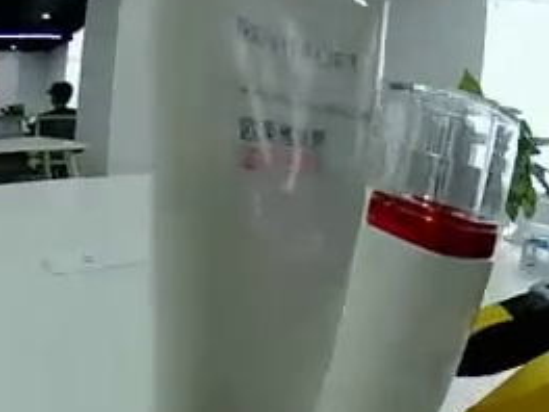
Input: closer one? the tall white tube at x=252, y=244 / point x=48, y=240
Output: The tall white tube at x=252, y=244
Input: What's the camera's distance to the white bottle at x=400, y=348?
Output: Approx. 5.2in
Input: Can you estimate how far point x=500, y=275 is from the white bottle at x=400, y=348?
Output: Approx. 24.2in
Input: Along the viewing direction, how far away is point x=63, y=219?
Output: Approx. 21.7in
Input: Which one is deeper in the image, point x=30, y=67 or point x=500, y=275?
Output: Point x=30, y=67
Input: Measure point x=30, y=67 to the tall white tube at x=252, y=244, straight line.
Output: Approx. 232.2in
Input: I'd like the distance from the camera to point x=541, y=115.
Output: Approx. 74.7in
Input: Which is closer to where the photo was taken from, point x=30, y=1 or point x=364, y=109?
Output: Point x=364, y=109
